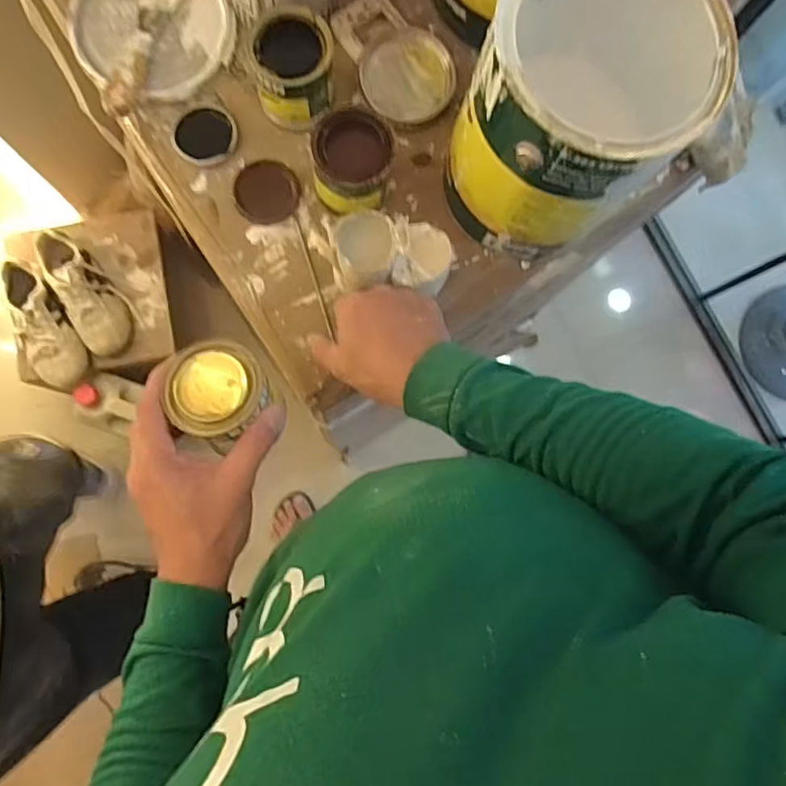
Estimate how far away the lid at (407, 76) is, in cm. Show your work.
Edge pixels: (407, 26), (407, 126)
Real span across the view: about 9.7 cm
Span in the image = 126 - 26 = 100 px
Focal length: about 600 px
Distance from the camera = focal length * real span / span in the image = 600 * 9.7 / 100 = 58.2 cm
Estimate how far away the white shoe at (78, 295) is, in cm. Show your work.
Edge pixels: (49, 230), (123, 353)
Real span across the view: about 27.0 cm
Span in the image = sqrt((123 - 49)^2 + (353 - 230)^2) = 144 px
Distance from the camera = focal length * real span / span in the image = 600 * 27.0 / 144 = 112.5 cm
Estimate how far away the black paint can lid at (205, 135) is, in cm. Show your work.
Edge pixels: (173, 135), (238, 135)
Real span across the view: about 6.1 cm
Span in the image = 238 - 173 = 65 px
Distance from the camera = focal length * real span / span in the image = 600 * 6.1 / 65 = 56.3 cm
